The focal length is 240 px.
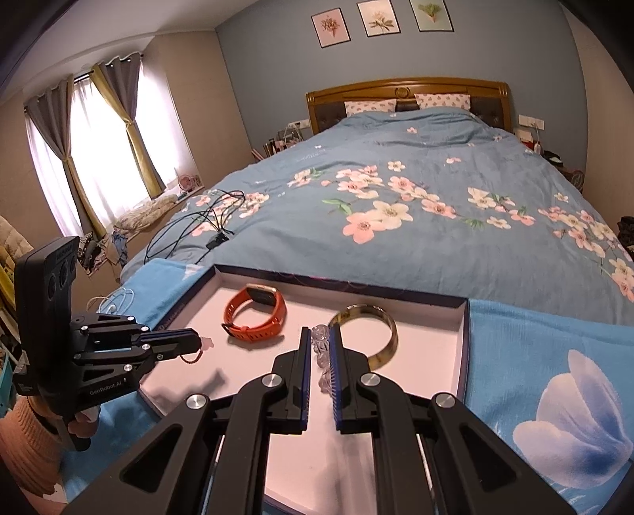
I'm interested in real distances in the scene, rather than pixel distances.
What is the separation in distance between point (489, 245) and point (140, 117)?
286.4cm

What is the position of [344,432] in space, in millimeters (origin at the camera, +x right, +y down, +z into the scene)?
(9, 53, 69)

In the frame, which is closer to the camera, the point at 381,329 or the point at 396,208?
the point at 381,329

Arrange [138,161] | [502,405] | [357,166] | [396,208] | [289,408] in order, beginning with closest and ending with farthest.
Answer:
[289,408]
[502,405]
[396,208]
[357,166]
[138,161]

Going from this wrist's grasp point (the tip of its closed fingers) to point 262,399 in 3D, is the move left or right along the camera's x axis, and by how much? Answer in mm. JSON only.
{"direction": "left", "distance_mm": 19}

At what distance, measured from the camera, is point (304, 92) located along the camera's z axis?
74.13 inches

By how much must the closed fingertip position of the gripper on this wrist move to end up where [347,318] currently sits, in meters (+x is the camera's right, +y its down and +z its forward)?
(0.026, 0.004, 0.093)

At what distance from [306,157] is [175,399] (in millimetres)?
1034

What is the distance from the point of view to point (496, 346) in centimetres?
15.5

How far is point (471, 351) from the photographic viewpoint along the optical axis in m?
0.161

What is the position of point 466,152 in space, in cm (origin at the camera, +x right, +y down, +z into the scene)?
(64.6, -53.2, 81.8)

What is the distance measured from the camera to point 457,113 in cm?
117.5

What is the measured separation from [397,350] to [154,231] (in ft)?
7.375

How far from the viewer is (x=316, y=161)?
0.864m

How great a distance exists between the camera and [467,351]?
13.9 centimetres

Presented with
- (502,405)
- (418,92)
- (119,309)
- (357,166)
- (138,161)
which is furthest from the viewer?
(138,161)

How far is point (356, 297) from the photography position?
0.223 metres

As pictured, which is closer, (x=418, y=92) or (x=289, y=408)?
(x=289, y=408)

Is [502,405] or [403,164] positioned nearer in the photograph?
[502,405]

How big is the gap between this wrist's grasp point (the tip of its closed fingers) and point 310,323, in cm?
10.1

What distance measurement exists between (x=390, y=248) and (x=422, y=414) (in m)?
0.351

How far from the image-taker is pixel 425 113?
130.7cm

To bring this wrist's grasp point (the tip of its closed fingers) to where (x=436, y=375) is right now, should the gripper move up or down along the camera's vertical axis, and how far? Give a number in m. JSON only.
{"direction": "down", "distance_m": 0.041}

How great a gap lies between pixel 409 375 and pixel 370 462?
7.3 cm

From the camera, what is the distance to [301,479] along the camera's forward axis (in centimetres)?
12.1

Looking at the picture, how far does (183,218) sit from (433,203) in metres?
0.906

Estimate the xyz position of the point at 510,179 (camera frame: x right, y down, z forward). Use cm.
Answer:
(65.4, -32.5, 59.0)
